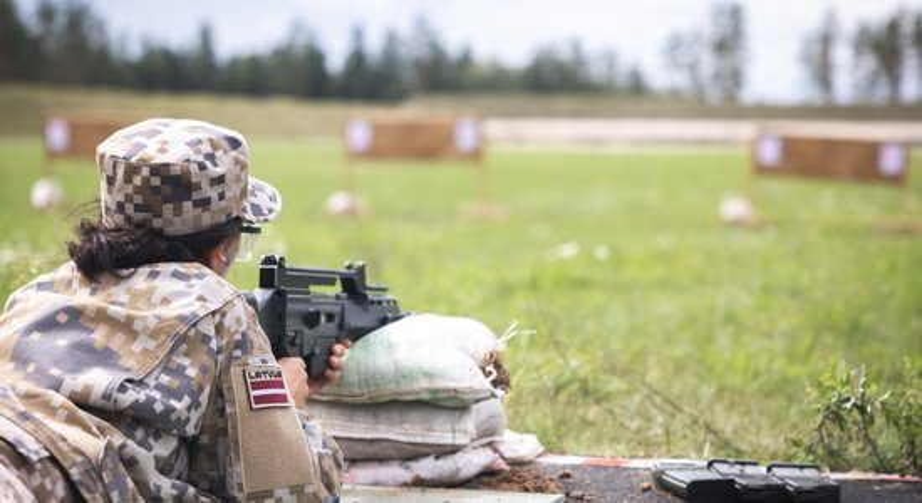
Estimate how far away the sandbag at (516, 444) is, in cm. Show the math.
Opposite edges: (494, 446), (544, 446)
Actual size: about 18.0 cm
Size in the image = 544 - 494 = 50 px
Focal length: about 1250 px
Distance from the camera = focal length * actual size / size in the image = 1250 * 18.0 / 50 = 450.0 cm
